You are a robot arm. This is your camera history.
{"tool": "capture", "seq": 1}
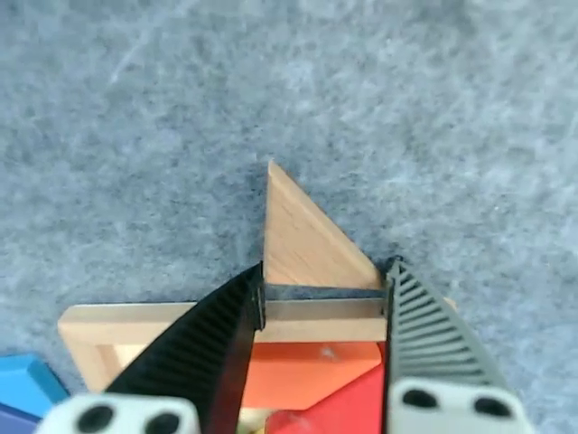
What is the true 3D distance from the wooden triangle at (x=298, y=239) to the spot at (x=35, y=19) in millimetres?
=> 78
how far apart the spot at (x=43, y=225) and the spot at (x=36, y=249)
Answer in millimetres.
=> 10
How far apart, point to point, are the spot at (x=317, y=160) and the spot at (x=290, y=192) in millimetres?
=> 10
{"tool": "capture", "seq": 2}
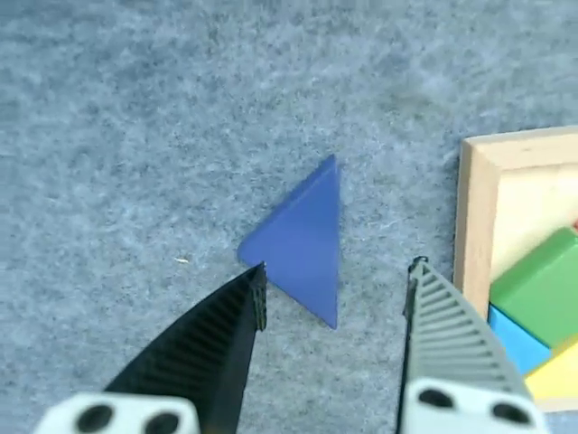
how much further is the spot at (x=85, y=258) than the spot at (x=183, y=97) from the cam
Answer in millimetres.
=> 25
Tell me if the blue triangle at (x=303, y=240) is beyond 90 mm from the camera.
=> Yes
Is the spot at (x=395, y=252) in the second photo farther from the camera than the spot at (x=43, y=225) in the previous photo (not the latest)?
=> Yes
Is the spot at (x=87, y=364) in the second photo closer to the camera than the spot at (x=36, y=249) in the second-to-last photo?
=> No
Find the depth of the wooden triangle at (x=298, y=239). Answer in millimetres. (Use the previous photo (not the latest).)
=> 109
